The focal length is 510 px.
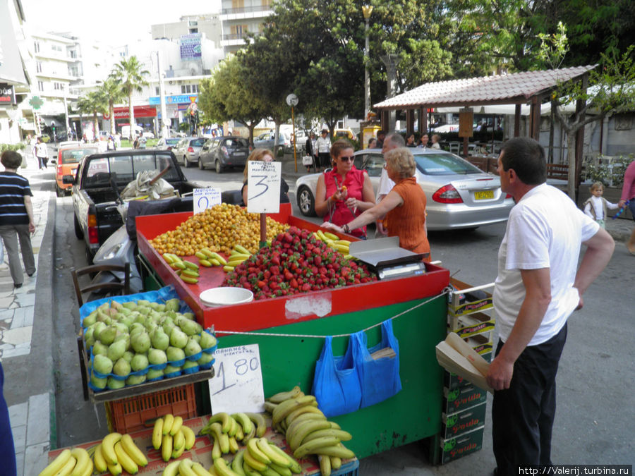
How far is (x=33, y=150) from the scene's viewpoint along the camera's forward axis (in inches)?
1398

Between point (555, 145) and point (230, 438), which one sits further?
point (555, 145)

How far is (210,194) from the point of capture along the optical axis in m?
5.53

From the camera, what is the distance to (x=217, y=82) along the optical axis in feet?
109

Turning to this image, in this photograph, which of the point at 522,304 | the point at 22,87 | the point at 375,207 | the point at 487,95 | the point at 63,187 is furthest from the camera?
the point at 22,87

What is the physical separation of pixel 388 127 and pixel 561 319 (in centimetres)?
1793

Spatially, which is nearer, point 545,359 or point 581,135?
point 545,359

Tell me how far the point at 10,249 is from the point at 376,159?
684 centimetres

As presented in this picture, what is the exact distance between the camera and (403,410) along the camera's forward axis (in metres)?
3.25

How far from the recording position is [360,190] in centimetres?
543

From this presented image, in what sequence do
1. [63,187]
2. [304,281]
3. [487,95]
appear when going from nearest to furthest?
[304,281], [487,95], [63,187]

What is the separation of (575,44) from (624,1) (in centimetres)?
226

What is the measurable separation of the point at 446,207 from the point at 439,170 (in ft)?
3.10

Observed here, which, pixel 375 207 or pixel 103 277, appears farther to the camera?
pixel 103 277

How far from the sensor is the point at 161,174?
753cm

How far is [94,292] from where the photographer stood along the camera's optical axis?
5629 mm

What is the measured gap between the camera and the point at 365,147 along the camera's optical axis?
1819 cm

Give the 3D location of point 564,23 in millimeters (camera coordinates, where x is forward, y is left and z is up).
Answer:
(16484, -8030, 6984)

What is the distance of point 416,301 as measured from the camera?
3219 mm

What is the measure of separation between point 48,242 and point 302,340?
893 centimetres

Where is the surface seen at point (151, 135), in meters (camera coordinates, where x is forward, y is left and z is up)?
(70.12, 23.02, 14.17)

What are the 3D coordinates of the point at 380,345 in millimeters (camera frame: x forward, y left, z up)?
(3135, -391, -664)

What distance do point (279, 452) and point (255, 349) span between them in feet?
1.89
